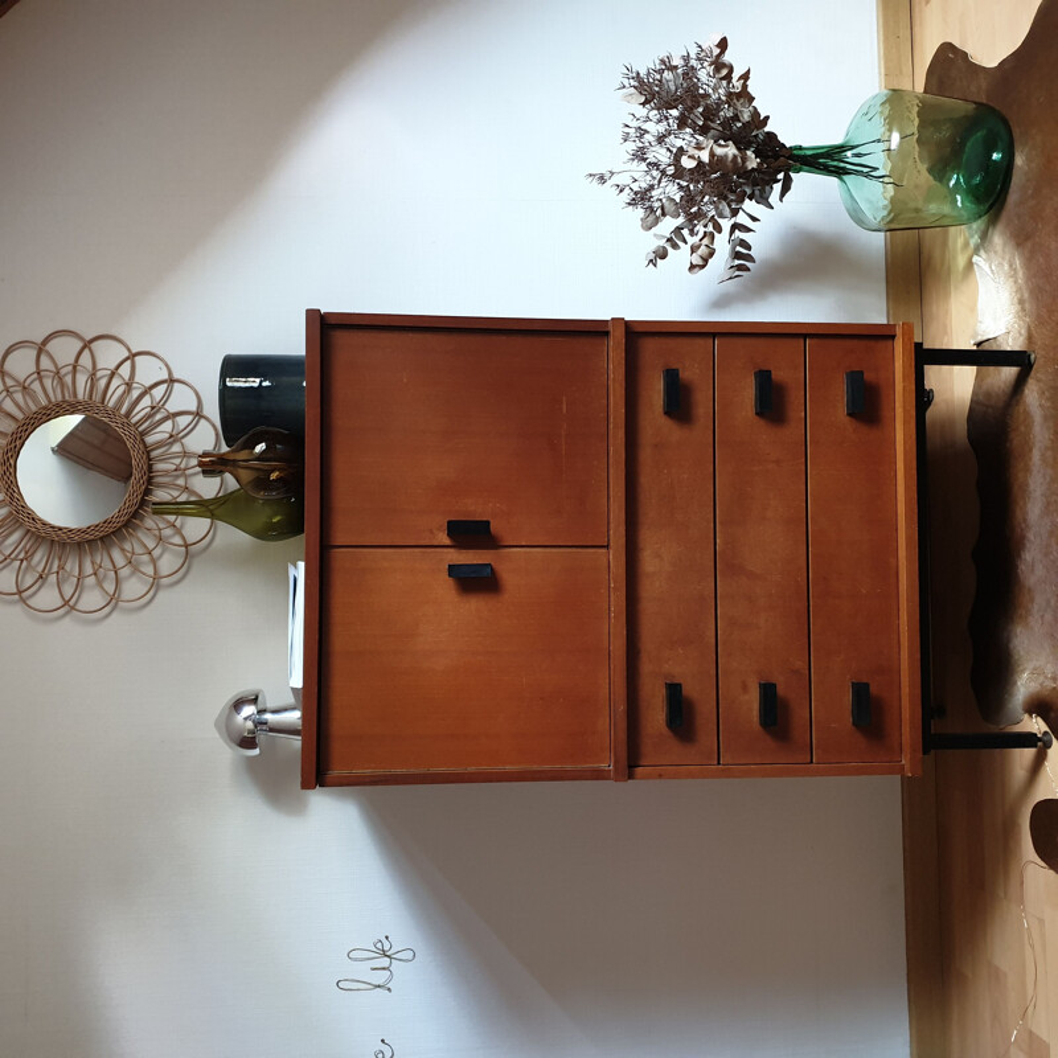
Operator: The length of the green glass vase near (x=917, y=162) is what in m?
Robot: At full length, the green glass vase near (x=917, y=162) measures close to 0.38 m.
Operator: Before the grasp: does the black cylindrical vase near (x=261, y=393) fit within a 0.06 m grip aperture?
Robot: no
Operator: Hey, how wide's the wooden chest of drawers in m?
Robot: Measured across, the wooden chest of drawers comes to 0.71 m.
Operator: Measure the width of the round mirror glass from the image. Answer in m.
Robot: Width-wise, the round mirror glass comes in at 0.21 m.
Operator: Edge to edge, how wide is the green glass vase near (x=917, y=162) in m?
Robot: The physical width of the green glass vase near (x=917, y=162) comes out to 0.23 m.
